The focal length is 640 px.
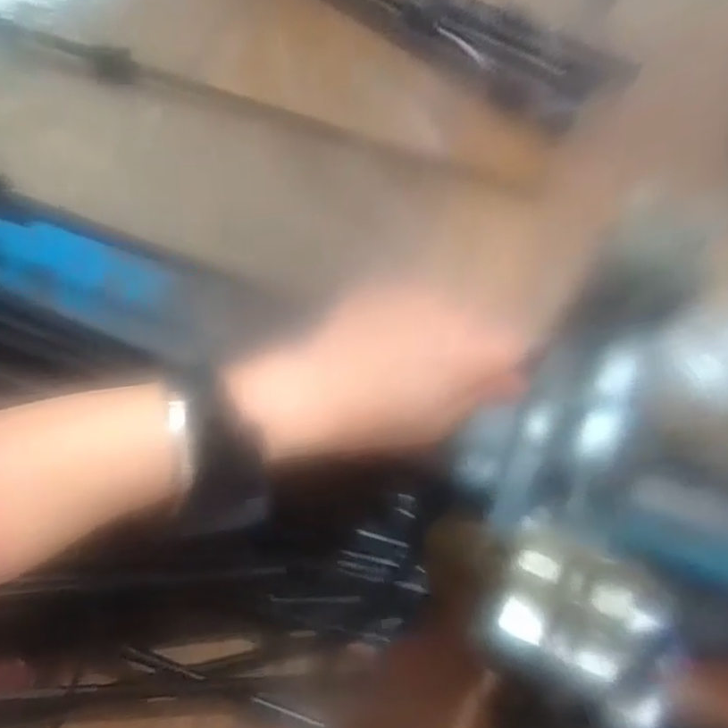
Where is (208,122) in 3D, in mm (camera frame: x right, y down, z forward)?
(-151, -223, 607)

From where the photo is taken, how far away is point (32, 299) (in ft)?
1.357

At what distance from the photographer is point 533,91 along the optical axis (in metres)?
0.658

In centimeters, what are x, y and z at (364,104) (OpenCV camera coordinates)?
(-0.8, -24.7, 65.4)

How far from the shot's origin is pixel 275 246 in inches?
24.23

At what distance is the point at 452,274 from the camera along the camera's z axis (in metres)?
0.609

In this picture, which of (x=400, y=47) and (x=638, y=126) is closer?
(x=400, y=47)

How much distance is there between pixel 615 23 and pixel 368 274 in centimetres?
42.7

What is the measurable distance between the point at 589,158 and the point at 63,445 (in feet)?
1.901

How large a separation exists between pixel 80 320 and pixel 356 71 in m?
0.403

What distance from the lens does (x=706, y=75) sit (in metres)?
0.744

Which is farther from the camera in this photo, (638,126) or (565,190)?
(638,126)

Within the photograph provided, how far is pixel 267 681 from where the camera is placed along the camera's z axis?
1.286 ft

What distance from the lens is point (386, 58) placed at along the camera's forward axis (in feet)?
2.218

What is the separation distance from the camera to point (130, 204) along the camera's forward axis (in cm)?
58.8

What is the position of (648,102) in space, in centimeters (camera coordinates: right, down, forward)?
(29.6, -27.7, 78.4)

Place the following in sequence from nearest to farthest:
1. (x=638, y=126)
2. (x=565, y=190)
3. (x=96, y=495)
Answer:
(x=96, y=495)
(x=565, y=190)
(x=638, y=126)

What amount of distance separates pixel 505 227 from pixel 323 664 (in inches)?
16.42

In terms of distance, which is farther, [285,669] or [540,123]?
[540,123]

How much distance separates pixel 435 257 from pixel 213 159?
22.6cm

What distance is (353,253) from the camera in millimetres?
609

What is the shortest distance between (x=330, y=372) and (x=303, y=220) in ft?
1.069

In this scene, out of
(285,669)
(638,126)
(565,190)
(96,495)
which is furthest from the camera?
(638,126)
